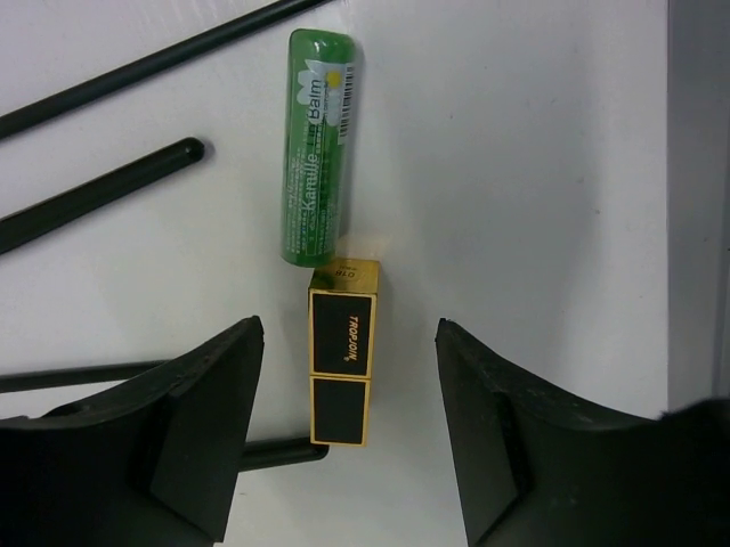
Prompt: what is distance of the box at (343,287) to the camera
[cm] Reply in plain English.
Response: The camera is 14.6cm from the box at (343,287).

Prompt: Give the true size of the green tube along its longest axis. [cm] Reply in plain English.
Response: Around 6.8cm, longest side.

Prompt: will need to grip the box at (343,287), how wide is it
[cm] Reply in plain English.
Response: That'd be about 2.2cm.

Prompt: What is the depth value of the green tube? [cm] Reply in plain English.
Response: Roughly 11.6cm.

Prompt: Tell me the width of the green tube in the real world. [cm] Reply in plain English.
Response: The green tube: about 1.7cm.

